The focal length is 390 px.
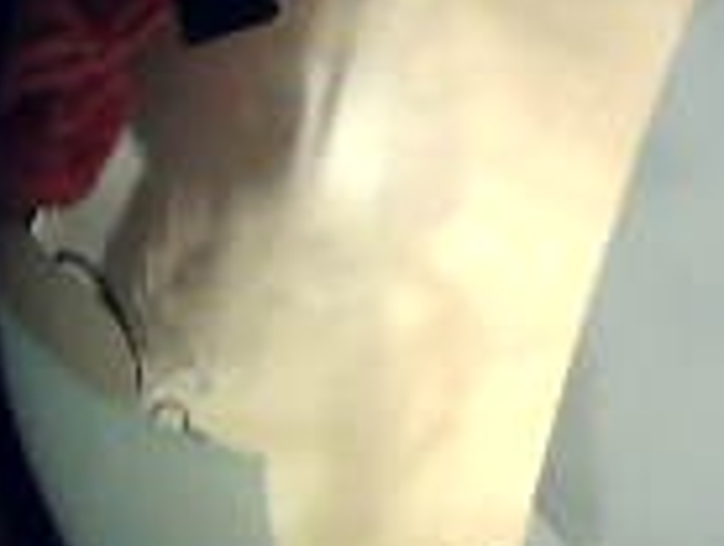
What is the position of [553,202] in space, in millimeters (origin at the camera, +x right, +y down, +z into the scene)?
(77, -30, 159)

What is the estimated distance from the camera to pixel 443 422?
207 mm

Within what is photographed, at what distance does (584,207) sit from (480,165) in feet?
0.180

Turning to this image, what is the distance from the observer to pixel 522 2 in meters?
0.123

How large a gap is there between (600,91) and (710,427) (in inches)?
26.40

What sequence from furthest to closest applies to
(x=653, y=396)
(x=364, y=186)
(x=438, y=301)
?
(x=653, y=396)
(x=438, y=301)
(x=364, y=186)

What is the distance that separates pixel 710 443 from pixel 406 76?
28.86 inches

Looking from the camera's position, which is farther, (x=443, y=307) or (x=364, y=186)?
(x=443, y=307)

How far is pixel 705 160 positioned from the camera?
18.07 inches

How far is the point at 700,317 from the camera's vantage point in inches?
19.35

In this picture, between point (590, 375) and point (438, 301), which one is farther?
point (590, 375)

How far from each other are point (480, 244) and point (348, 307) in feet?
0.190

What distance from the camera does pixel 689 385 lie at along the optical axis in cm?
52.3

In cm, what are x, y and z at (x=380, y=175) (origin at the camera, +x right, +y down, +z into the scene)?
(0.5, -3.3, 15.2)

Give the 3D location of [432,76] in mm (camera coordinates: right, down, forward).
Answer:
(18, -66, 137)

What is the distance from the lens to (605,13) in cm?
12.1

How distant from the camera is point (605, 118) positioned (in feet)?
0.464

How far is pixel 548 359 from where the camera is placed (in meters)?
0.199

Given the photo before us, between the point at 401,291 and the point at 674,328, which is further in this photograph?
the point at 674,328

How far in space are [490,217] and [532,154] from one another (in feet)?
0.101

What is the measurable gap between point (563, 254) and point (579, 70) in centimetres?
8.4

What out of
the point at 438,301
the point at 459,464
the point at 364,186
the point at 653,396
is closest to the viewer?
the point at 364,186

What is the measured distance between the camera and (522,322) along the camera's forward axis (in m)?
0.185
